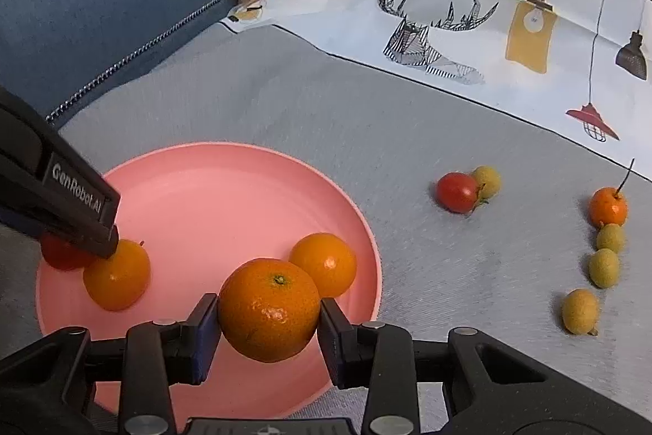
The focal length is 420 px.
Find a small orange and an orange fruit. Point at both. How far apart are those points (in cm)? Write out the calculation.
Small orange: pixel (117, 280), depth ≈ 21.1 cm
Orange fruit: pixel (269, 303), depth ≈ 12.3 cm
Difference across the image ≈ 8.2 cm
Depth difference = 21.1 - 12.3 = 8.8 cm
Total distance = √(difference across the image² + depth difference²) = √(8.2² + 8.8²) = 12.0 cm
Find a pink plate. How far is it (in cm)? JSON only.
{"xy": [207, 208], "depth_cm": 27.5}
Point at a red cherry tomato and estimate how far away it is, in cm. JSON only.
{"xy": [457, 190], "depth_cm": 28.6}
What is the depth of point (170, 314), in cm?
22.4
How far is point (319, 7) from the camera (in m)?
0.516
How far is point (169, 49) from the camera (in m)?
0.428
